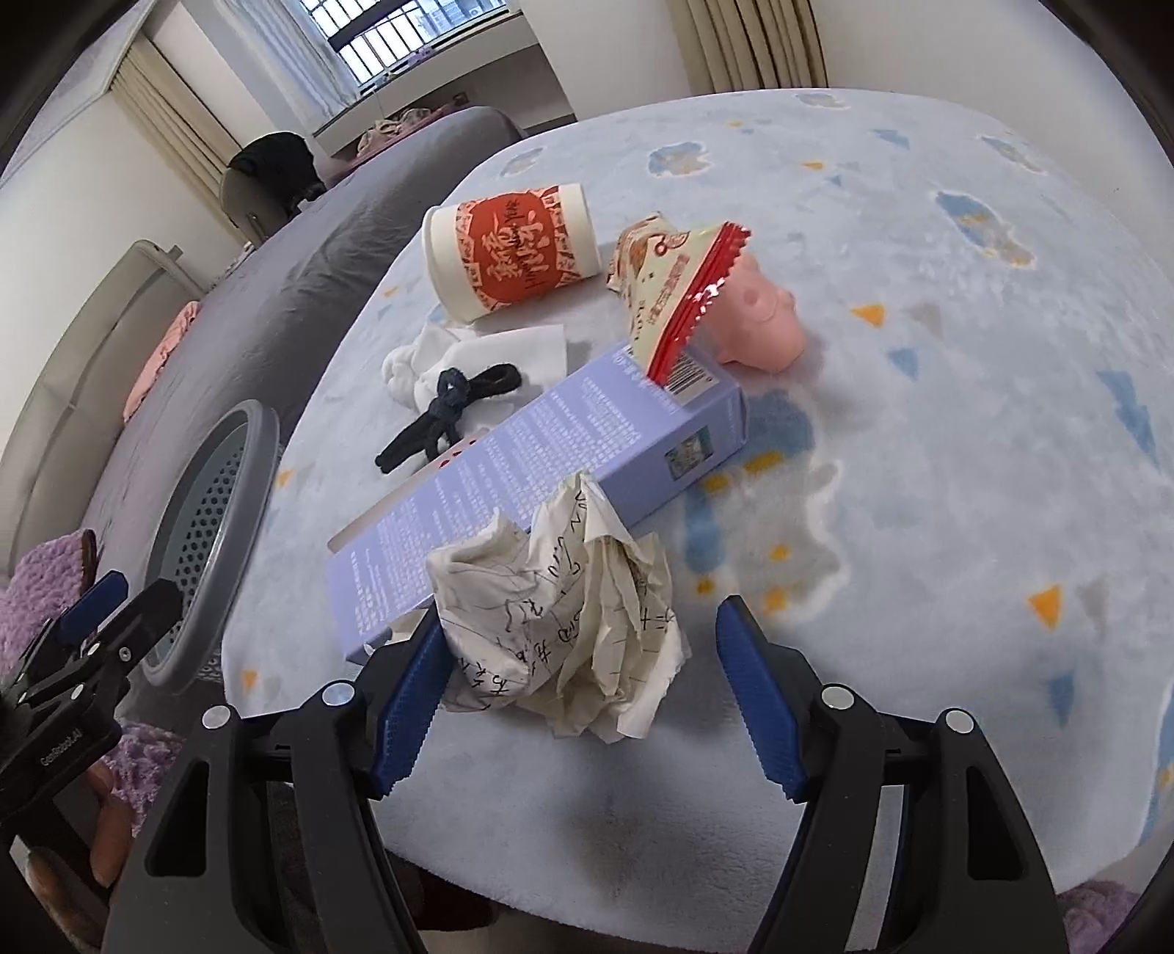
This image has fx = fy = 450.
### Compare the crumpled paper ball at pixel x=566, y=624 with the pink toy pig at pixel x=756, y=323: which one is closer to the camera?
The crumpled paper ball

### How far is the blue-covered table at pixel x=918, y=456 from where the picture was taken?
12.2 centimeters

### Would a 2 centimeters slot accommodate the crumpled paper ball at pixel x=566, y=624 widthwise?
Nope

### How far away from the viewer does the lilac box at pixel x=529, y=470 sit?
13.3 centimeters

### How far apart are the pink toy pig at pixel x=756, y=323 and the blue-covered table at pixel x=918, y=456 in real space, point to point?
7.3 centimeters

